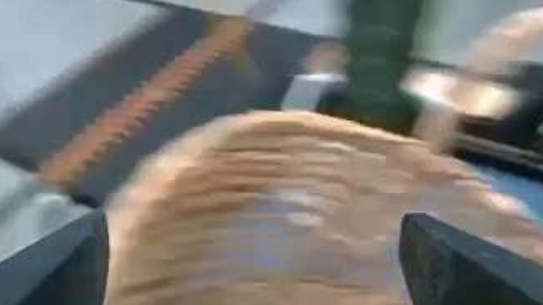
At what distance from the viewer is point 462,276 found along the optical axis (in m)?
0.089

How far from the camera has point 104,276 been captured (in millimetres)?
100

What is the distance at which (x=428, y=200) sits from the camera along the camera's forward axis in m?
0.331

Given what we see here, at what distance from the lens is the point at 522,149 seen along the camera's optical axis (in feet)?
1.467

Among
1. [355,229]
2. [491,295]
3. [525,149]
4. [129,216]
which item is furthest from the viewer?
[525,149]

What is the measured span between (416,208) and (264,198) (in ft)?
0.302

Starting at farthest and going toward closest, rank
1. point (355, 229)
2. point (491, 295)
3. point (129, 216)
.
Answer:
point (355, 229)
point (129, 216)
point (491, 295)

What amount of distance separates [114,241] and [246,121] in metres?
0.104

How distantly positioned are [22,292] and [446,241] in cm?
6.8

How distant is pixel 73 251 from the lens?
83mm

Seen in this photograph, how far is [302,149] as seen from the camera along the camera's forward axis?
322 millimetres

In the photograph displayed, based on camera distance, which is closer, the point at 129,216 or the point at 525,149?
the point at 129,216

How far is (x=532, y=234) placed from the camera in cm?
30.7

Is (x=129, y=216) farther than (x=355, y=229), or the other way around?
(x=355, y=229)

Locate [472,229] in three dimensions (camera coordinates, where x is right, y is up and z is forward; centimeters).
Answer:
(11.4, -4.5, 32.2)

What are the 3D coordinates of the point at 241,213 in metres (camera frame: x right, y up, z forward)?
(-0.019, -0.037, 0.323)

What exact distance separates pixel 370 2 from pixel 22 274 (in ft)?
1.226

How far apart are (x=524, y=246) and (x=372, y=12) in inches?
7.76

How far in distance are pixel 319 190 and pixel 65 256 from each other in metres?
0.263

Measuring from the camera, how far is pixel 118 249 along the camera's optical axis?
9.90 inches

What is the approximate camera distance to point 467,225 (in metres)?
0.323

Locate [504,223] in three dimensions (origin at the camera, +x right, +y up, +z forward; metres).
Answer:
(0.127, -0.039, 0.312)
